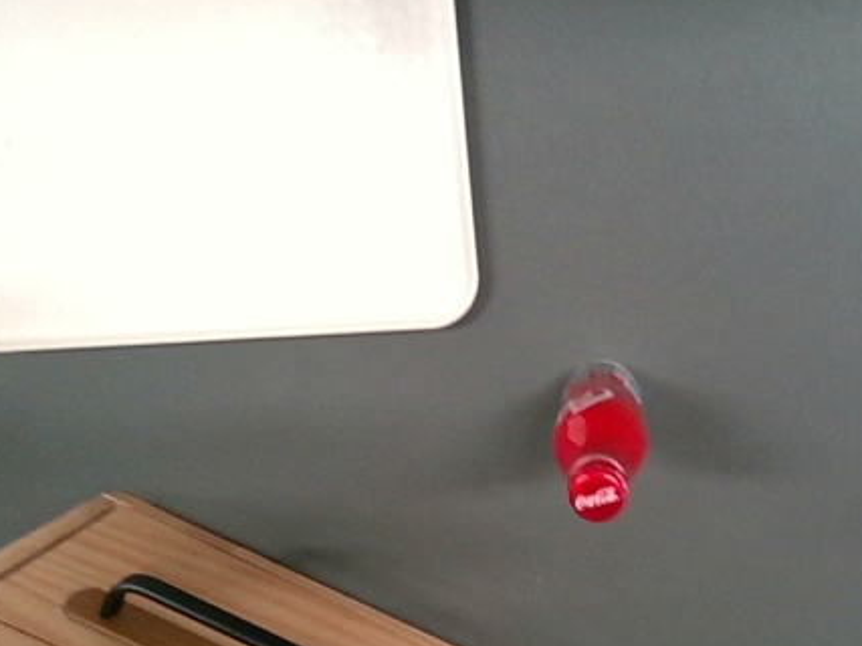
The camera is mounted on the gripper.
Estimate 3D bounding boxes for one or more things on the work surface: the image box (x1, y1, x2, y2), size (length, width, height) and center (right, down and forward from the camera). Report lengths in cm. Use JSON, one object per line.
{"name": "red bottle", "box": [553, 361, 648, 523], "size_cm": [4.8, 4.2, 18.3], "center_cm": [9.5, 5.4, 43.1]}

